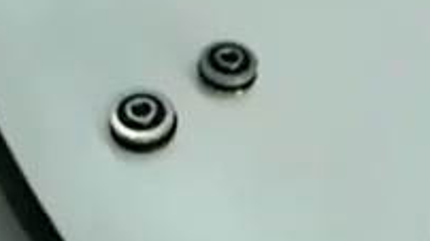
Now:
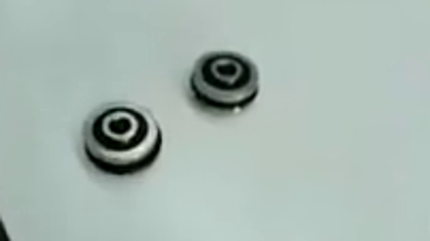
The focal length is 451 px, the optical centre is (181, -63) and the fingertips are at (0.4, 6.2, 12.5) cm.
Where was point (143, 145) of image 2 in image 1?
[161, 127]
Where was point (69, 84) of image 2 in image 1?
[83, 73]
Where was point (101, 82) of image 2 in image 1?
[113, 71]
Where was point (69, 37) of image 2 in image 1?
[82, 31]
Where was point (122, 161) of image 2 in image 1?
[143, 140]
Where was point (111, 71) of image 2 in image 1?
[120, 62]
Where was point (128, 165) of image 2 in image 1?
[148, 144]
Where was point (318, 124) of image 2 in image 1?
[312, 107]
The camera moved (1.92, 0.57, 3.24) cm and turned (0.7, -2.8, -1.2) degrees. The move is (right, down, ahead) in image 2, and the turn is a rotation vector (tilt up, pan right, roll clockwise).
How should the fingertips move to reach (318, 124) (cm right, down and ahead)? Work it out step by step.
Match in image 1: (312, 107)
Lens distortion: noticeable, but triangulation still works here
With the camera's turn undone = (312, 107) rotated by (-0.7, 2.8, 1.2) degrees = (333, 119)
Shift in x = 333 - 318 = 15 px
Pixels from centre = 333 - 181 = 152 px
Depth = (focal length * move right - pixels from centre * move ahead) / shift = (451 * 1.92 - 152 * 3.24) / 15 = (865.92 - 492.48) / 15 = 373.44 / 15 = 24.9 cm
Right of the camera: about 8.3 cm
Down from the camera: about 11.4 cm
From the fingertips = (right, down, depth) - fingertips = (8.3, 11.4, 24.9) - (0.4, 6.2, 12.5) = (7.9, 5.2, 12.4) cm
Between the fingers? no
